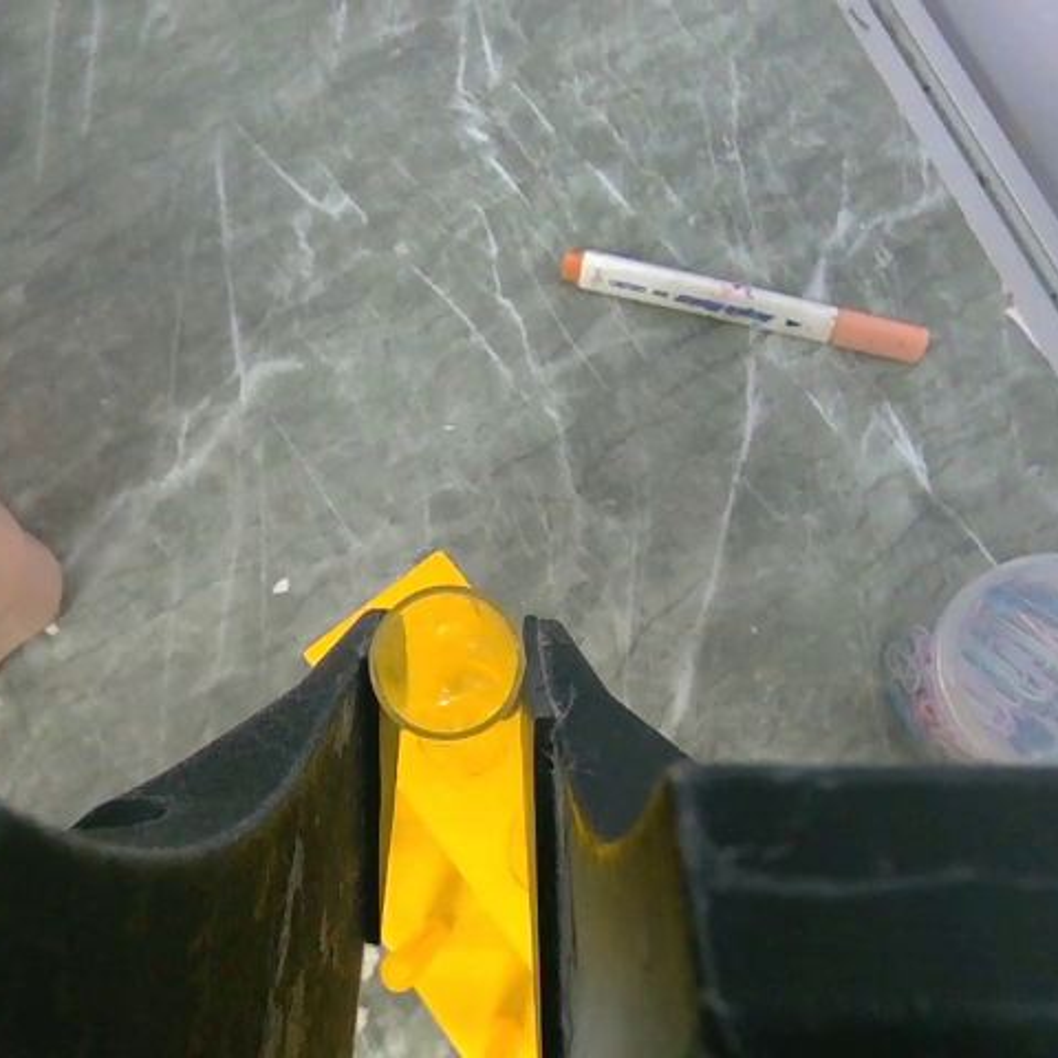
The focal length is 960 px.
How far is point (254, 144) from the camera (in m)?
0.355
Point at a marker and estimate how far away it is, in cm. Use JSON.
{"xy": [605, 274], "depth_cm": 32.4}
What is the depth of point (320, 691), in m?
0.112
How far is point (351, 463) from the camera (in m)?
0.319
